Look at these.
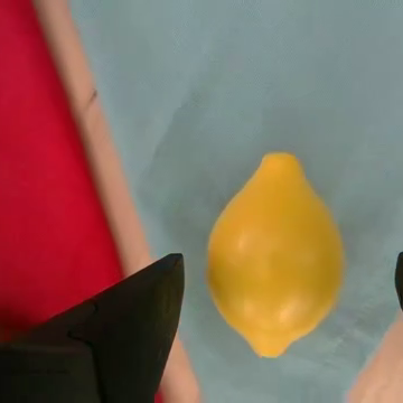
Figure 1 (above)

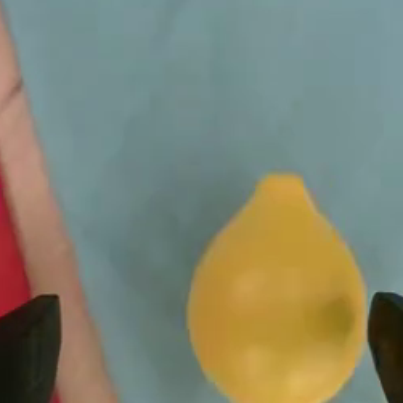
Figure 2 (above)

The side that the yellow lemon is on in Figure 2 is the right.
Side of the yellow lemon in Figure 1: right.
